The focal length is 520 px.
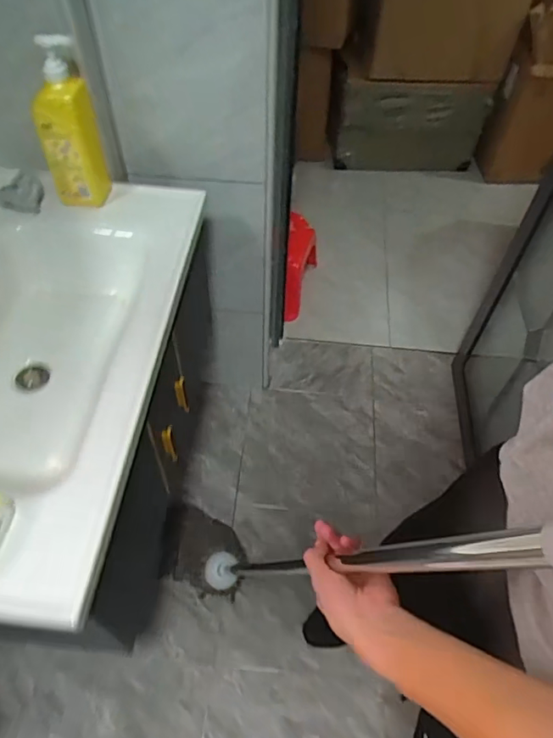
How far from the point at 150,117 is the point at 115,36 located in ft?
0.484

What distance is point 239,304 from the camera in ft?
4.882

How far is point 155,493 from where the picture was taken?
4.602 ft

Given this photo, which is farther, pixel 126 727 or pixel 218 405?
pixel 218 405

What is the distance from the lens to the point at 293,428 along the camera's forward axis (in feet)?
5.378

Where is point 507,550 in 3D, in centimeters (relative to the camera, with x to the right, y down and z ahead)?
(13.0, 10.2, 29.3)

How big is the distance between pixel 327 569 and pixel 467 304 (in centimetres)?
179.3

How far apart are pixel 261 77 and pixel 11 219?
0.545 metres

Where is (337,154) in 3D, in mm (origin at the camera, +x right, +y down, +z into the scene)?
(267, -943, 2299)

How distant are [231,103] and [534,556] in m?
1.010

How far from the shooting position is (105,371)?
0.978m

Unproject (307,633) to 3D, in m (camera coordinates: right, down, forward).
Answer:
(0.076, 0.652, 1.289)

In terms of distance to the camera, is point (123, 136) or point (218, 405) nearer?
point (123, 136)

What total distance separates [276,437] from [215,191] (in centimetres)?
78.2

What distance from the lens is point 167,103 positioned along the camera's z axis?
1.013m

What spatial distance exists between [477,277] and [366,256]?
0.460m

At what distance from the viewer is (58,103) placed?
861mm

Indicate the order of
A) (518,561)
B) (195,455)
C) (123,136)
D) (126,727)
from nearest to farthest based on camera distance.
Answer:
(518,561) < (123,136) < (126,727) < (195,455)

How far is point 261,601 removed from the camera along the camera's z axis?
4.343 ft

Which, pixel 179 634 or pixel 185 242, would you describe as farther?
pixel 179 634

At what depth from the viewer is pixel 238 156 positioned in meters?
1.095

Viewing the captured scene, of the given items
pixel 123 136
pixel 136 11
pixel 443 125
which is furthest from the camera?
pixel 443 125

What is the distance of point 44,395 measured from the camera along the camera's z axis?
0.923 m
